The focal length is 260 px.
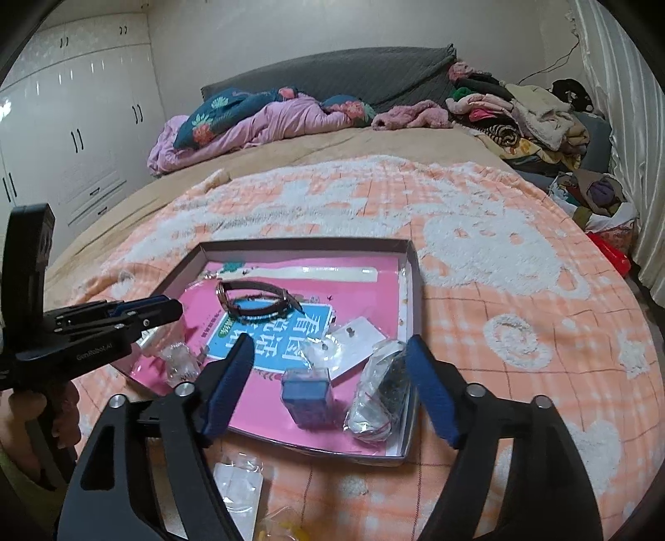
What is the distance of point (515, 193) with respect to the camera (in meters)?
0.42

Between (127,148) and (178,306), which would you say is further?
(127,148)

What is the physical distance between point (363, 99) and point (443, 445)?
6.515ft

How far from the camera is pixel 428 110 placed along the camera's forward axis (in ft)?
3.57

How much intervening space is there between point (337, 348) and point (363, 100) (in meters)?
1.90

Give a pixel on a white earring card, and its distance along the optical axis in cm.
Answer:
[358, 333], 21.8 cm

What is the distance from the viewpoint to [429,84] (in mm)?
1362

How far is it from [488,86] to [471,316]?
1700mm

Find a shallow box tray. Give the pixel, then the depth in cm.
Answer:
(410, 266), 26.7 cm

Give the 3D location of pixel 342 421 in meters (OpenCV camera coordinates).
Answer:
(0.009, 0.109, 0.166)

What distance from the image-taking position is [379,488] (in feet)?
0.41

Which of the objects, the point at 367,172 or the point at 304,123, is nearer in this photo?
the point at 367,172

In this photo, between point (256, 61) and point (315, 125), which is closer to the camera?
point (315, 125)

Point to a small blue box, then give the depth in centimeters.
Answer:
(308, 391), 14.7 centimeters

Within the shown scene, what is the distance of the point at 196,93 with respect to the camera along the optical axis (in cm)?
182.9

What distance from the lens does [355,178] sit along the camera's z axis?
1.864ft

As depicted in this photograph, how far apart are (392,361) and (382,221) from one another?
27.5 centimetres

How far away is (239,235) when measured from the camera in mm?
420

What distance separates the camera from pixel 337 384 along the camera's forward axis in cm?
19.2

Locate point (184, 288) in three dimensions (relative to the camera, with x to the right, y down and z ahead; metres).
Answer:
(-0.207, 0.021, 0.319)
